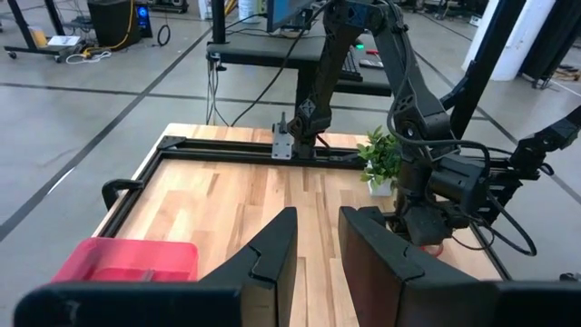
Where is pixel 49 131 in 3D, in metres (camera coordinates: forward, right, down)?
(2.364, -1.981, -0.286)

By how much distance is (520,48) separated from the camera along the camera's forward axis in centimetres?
378.2

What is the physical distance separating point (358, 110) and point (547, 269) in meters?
1.970

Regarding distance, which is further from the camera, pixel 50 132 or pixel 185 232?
pixel 50 132

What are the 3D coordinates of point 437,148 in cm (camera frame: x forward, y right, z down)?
(43.3, 21.3, -2.6)

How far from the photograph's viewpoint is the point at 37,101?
2750 millimetres

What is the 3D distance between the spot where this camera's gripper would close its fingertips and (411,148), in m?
0.389

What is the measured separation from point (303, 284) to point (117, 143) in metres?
2.304

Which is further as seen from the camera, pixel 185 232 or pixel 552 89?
pixel 552 89

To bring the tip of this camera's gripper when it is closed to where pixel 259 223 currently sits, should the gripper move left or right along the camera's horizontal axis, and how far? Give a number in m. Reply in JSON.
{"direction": "left", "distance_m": 0.080}

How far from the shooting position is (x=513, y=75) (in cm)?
404.5

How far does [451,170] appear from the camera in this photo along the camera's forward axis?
0.424 meters

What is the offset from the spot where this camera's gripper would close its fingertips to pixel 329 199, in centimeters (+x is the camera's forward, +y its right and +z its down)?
(56.9, 7.5, 5.7)

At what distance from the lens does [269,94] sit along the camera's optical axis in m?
3.122

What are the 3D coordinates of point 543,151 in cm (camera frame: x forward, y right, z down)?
(74.4, 64.1, -3.9)

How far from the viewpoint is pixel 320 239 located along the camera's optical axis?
582mm

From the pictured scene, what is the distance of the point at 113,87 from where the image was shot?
3.116 meters

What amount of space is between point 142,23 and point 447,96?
5043 mm

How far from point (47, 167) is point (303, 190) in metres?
2.156

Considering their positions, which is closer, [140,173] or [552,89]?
[140,173]

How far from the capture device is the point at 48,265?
55.63 inches

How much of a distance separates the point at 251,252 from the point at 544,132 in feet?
3.039

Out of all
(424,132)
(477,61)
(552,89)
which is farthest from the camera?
(552,89)

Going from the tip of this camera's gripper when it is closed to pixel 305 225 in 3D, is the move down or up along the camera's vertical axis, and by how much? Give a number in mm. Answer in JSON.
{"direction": "down", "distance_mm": 103}

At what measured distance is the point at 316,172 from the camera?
29.84 inches

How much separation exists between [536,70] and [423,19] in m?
2.835

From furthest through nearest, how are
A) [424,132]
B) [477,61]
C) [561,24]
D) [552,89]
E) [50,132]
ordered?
[552,89] → [561,24] → [50,132] → [477,61] → [424,132]
